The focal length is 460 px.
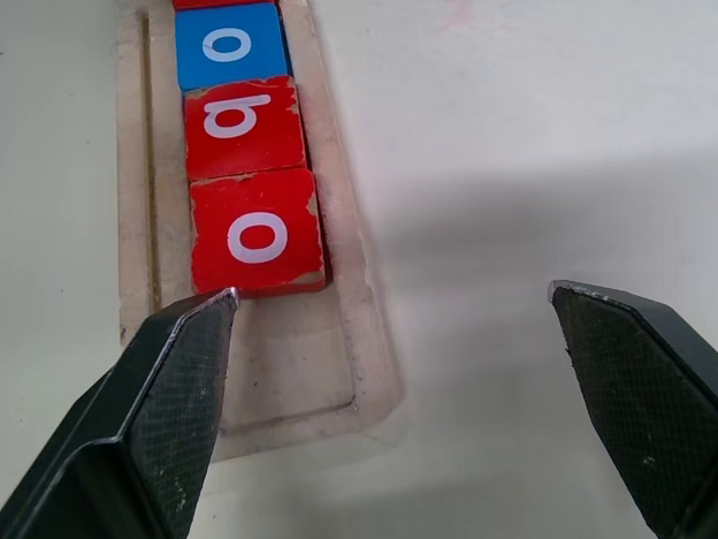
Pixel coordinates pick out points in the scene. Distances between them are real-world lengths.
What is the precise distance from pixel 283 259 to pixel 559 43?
120 mm

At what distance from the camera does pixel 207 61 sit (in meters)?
0.129

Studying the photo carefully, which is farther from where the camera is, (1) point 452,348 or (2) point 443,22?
(2) point 443,22

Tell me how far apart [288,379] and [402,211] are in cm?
5.3

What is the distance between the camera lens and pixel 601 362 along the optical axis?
8.4 centimetres

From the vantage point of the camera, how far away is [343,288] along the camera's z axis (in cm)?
11.1

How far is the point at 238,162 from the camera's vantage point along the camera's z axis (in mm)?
115

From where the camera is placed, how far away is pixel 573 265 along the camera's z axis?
0.386 feet

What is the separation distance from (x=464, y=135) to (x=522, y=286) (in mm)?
49

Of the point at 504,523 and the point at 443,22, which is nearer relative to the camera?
the point at 504,523

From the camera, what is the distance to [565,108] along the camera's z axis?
13.9cm

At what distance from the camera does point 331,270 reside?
113mm

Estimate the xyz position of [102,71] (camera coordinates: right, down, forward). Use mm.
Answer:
(-80, -62, 140)

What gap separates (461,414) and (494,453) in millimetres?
11

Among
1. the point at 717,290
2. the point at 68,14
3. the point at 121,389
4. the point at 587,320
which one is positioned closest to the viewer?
the point at 121,389

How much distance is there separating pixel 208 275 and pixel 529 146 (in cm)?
9.7

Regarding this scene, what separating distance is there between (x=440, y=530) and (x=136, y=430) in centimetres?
6.9

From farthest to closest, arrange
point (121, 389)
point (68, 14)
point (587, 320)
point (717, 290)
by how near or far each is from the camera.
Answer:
point (68, 14), point (717, 290), point (587, 320), point (121, 389)

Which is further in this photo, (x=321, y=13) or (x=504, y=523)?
(x=321, y=13)

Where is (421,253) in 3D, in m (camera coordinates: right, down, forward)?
(0.016, -0.004, 0.119)

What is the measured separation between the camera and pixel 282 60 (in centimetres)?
13.1

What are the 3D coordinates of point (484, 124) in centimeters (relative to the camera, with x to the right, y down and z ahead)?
(3.8, -4.3, 13.6)

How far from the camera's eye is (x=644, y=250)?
12.0cm
